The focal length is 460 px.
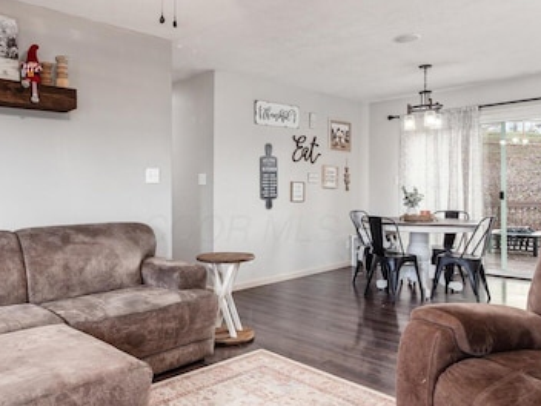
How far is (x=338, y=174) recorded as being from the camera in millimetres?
6867

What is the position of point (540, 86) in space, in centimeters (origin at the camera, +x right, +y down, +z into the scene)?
(315, -135, 571)

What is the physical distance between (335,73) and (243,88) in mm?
1072

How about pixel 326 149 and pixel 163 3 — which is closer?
pixel 163 3

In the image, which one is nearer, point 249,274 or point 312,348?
point 312,348

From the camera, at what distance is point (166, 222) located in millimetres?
4043

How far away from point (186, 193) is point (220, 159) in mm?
674

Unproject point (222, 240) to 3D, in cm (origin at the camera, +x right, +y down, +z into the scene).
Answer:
(-57, 44, 525)

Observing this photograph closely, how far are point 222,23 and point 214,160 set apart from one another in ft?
5.73

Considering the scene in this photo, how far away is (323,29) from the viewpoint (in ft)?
12.9

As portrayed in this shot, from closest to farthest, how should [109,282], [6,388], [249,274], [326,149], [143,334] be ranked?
1. [6,388]
2. [143,334]
3. [109,282]
4. [249,274]
5. [326,149]

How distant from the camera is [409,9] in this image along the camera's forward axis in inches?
140

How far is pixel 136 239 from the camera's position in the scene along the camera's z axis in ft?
11.1

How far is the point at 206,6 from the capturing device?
11.1 feet

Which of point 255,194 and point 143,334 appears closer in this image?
point 143,334

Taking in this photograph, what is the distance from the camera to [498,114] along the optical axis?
19.8 feet

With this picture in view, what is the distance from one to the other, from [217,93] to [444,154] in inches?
129

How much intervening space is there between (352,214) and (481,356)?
3.88 metres

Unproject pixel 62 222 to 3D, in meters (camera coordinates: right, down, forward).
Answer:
(-1.58, 0.15, 3.36)

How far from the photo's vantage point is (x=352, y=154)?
7144 millimetres

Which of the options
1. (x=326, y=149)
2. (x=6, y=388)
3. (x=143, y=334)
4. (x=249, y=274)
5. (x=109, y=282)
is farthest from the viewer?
(x=326, y=149)

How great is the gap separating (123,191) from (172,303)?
1330mm

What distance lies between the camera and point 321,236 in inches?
260
